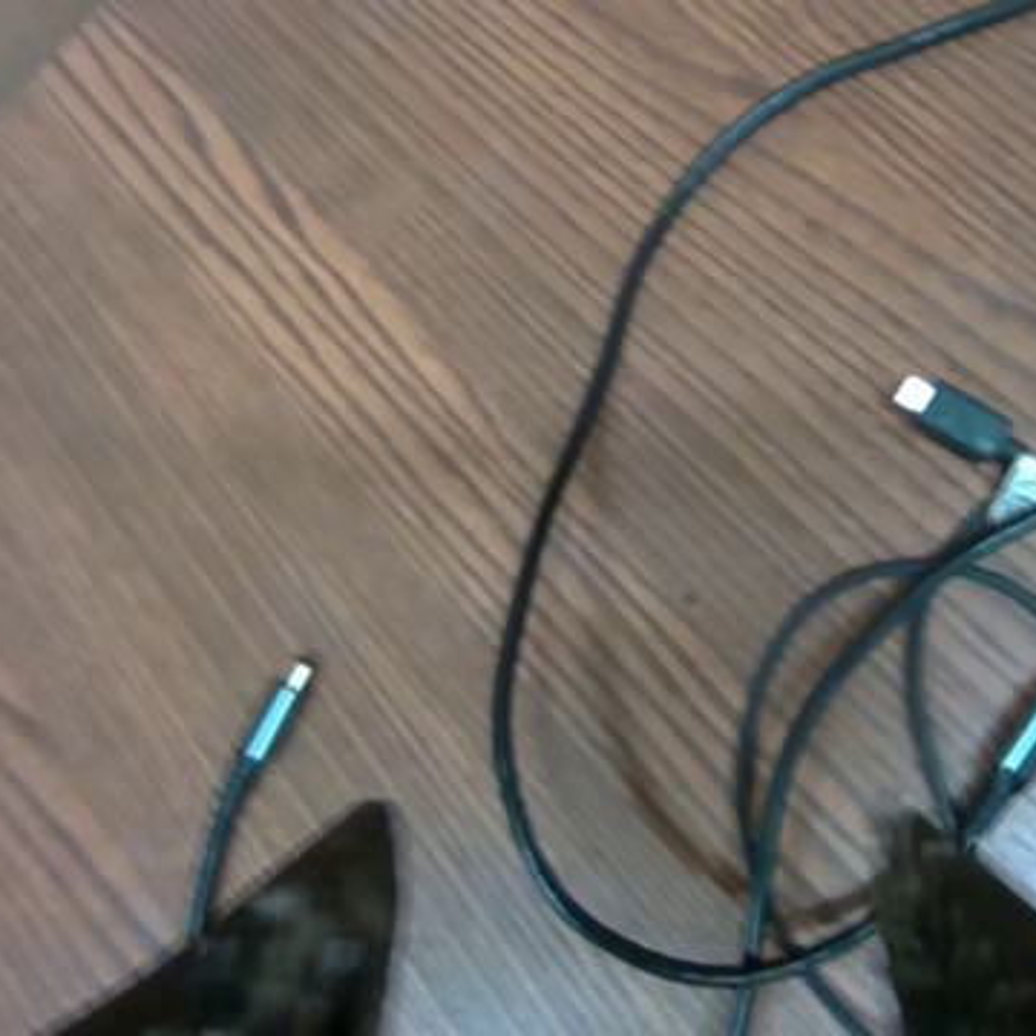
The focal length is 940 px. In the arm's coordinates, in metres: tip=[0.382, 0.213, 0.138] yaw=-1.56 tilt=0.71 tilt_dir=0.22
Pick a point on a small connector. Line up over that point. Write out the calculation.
Small connector: at (953, 418)
Going straight down, the gripper lands at: (745, 786)
Gap right in the image ≈ 0.055 m
Gap up in the image ≈ 0.089 m
Image right, in the arm's axes = (cos(yaw), sin(yaw)) = (cos(-1.56), sin(-1.56)) = (0.011, -1.000)
Image up, in the arm's axes = (-sin(yaw), cos(yaw)) = (1.000, 0.011)
Move = gap right · image right + gap up · image up = 0.055 · (0.011, -1.000) + 0.089 · (1.000, 0.011) = (0.090, -0.054) m
Goal = tip + move = (0.382, 0.213) + (0.090, -0.054) = (0.472, 0.159) m
Length of the move = √(0.090² + (-0.054)²) = 0.105 m
Lined up before the move (within 0.02 m)? 0.105 ≥ 0.02, so no
